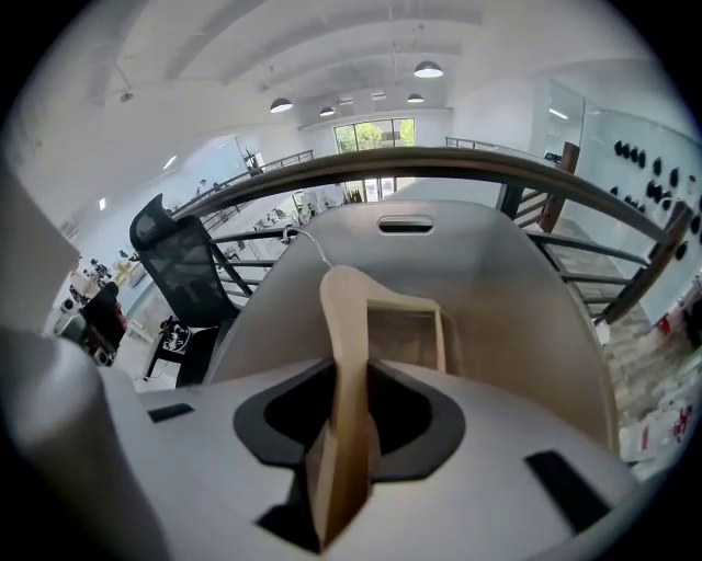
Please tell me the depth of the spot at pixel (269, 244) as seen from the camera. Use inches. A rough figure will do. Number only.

199

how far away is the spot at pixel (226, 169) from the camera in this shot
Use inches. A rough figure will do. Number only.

184

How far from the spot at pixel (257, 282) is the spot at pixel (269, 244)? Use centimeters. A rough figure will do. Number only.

466

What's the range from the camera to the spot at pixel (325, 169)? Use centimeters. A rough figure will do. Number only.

40

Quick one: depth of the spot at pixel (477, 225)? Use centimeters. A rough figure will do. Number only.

14

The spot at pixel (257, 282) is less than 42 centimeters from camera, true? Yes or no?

No.

